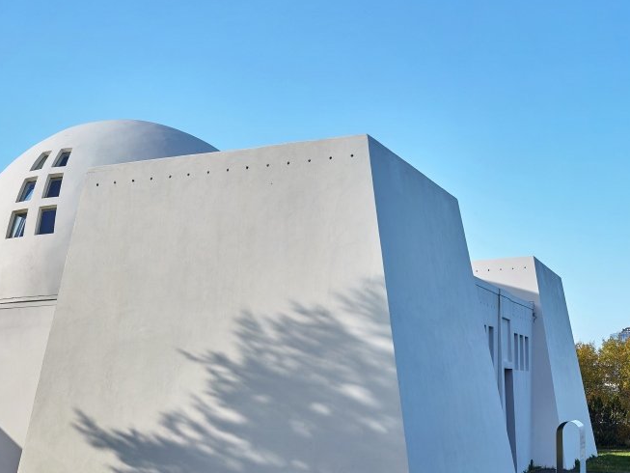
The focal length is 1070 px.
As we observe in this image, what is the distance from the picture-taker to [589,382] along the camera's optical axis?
45.8 metres

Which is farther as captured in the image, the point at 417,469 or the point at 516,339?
the point at 516,339

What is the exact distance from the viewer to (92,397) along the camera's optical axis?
14.2 meters

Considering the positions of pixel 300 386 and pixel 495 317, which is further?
pixel 495 317

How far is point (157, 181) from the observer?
14.8 m

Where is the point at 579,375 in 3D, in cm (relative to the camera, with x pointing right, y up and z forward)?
(769, -405, 3267)

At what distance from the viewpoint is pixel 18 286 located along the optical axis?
67.3 feet

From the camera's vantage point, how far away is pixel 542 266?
2926cm

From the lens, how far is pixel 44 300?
20145 mm

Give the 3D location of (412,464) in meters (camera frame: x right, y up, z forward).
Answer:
(1.10, -2.64, 12.79)

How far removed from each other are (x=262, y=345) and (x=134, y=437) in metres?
2.09

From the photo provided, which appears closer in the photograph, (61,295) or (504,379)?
(61,295)

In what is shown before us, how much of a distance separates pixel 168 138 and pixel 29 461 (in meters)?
8.92

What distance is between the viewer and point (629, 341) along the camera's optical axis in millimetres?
49514

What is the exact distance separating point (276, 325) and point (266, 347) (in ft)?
0.95

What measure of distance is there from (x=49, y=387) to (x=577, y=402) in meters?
20.5

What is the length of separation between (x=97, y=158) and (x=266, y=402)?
352 inches

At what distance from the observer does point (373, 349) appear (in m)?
13.0

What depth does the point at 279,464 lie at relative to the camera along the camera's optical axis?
43.1 feet

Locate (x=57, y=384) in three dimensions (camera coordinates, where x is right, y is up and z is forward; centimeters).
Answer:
(-352, -202, 1444)

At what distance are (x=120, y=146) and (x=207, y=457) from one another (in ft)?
30.0
